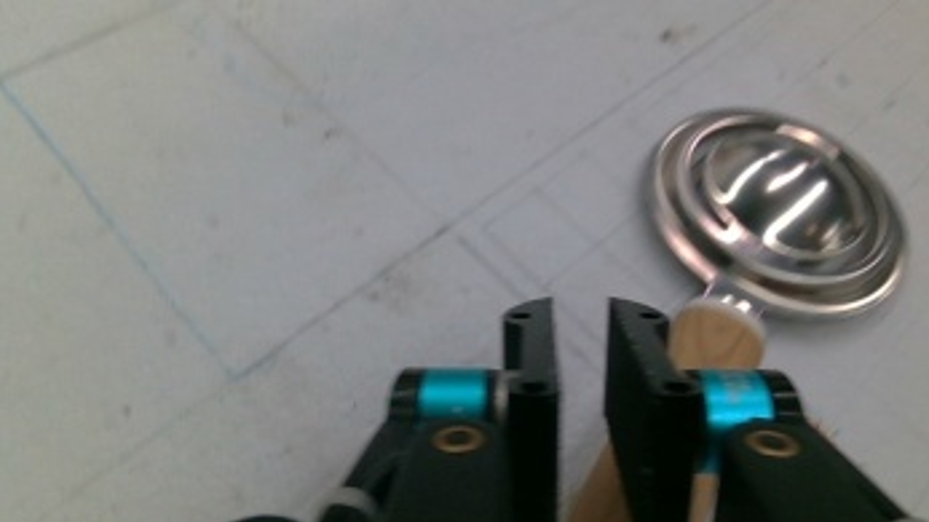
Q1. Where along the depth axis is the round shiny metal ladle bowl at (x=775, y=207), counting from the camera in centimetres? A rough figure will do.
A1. 16 cm

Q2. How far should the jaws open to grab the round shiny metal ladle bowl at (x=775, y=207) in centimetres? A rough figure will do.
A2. 7 cm

